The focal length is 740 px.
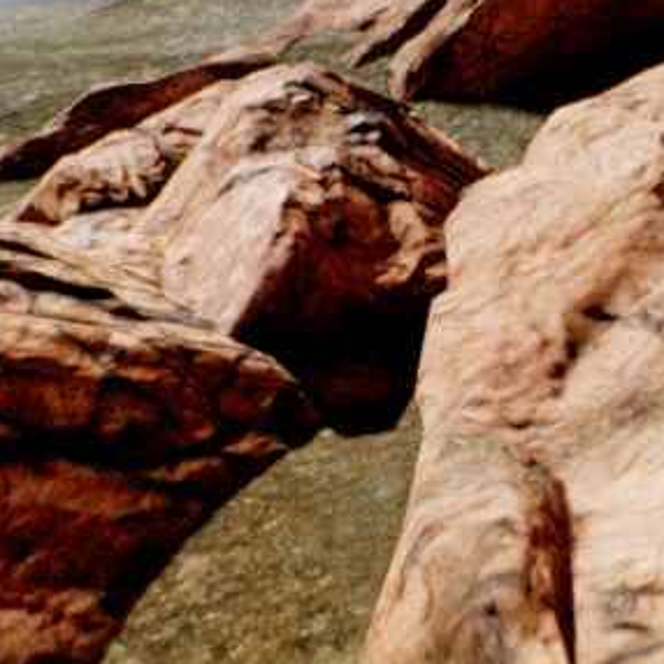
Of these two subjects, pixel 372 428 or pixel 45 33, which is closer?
pixel 372 428

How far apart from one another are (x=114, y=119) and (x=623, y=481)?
37183 millimetres

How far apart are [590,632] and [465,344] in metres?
9.23

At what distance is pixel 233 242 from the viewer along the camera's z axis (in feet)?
74.6

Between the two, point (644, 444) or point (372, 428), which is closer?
point (644, 444)

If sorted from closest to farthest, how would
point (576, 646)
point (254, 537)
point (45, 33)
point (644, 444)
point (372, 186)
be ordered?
point (576, 646)
point (644, 444)
point (254, 537)
point (372, 186)
point (45, 33)

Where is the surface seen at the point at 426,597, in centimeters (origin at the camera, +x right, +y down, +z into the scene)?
(169, 461, 1267)

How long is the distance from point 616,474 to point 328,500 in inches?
255

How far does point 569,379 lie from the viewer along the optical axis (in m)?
17.8

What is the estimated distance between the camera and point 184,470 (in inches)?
705

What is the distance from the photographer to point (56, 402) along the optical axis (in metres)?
17.6

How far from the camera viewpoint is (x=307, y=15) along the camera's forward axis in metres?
55.6

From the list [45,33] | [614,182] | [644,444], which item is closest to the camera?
[644,444]

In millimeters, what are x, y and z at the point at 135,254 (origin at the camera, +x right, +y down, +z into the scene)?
(-6512, -2646, 26615)

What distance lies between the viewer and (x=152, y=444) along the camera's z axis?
17.9 metres

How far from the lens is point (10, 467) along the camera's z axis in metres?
16.6

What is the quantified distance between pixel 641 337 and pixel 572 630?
321 inches

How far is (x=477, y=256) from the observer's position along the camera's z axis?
71.5ft

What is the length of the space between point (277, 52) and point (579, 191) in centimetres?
3239

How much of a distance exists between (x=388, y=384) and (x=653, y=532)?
9148mm

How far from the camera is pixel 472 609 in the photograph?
11.5 m

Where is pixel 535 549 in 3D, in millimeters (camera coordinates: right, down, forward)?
(3538, 3734, 12344)

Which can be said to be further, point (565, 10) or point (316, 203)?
point (565, 10)
